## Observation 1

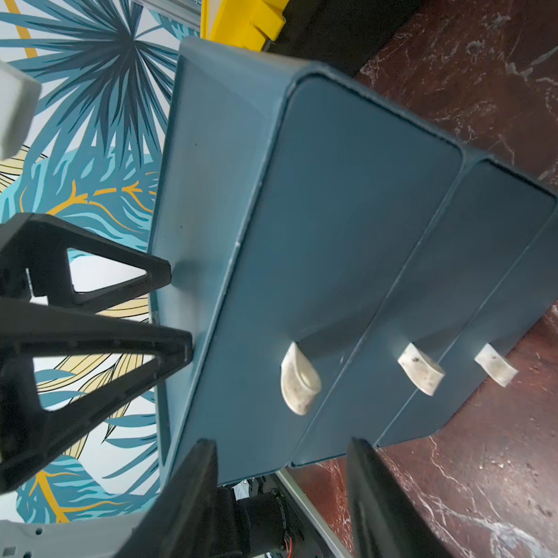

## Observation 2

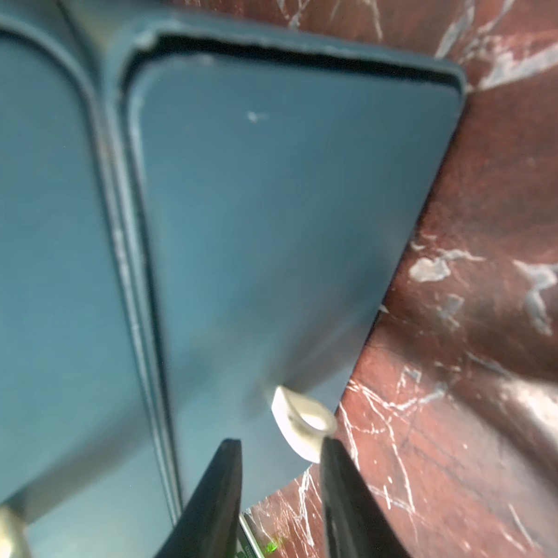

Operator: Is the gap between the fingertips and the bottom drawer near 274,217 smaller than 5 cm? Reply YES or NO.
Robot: NO
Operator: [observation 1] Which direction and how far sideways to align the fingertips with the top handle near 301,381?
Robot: right by 0.8 cm
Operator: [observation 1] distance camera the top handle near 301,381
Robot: around 12.2 cm
